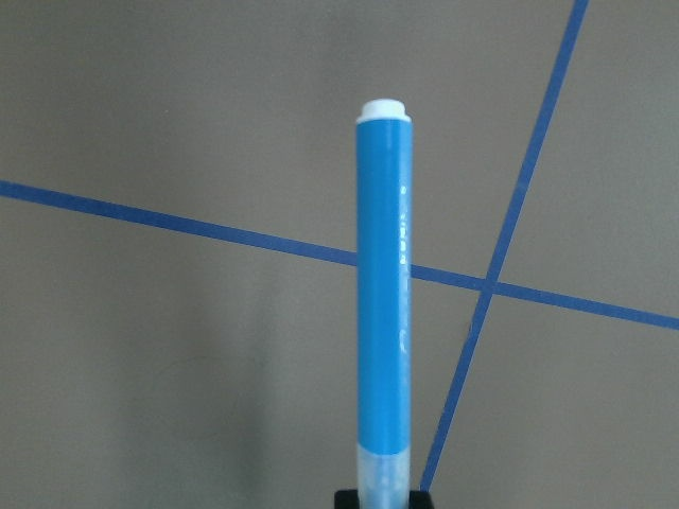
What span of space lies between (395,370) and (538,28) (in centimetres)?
29.8

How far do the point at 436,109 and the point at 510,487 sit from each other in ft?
1.08

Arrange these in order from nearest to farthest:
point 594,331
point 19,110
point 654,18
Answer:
1. point 19,110
2. point 654,18
3. point 594,331

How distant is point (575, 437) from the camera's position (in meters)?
0.43

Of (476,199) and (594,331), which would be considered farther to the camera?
(594,331)

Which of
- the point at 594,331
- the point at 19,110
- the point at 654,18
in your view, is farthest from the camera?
the point at 594,331

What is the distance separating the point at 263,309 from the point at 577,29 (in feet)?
0.97

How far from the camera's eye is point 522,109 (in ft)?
1.14

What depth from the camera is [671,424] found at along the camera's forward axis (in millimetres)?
438

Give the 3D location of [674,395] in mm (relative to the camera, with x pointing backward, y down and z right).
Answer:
(-430, 126, 295)

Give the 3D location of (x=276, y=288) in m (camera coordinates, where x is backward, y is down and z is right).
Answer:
(-0.353, 0.026, -0.046)

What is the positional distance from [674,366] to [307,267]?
13.10 inches

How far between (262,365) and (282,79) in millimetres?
204

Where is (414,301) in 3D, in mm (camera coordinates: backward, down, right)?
(-371, 37, 57)

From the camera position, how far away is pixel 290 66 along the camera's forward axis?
317 millimetres

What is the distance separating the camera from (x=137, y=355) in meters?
0.35

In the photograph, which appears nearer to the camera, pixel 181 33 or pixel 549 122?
pixel 181 33

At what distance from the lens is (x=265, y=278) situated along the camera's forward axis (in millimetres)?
350

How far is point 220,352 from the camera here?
1.179 feet

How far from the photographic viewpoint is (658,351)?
41.6 centimetres

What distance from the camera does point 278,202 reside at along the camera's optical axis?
0.34 meters

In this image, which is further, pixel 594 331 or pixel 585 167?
pixel 594 331

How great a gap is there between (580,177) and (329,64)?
0.668ft
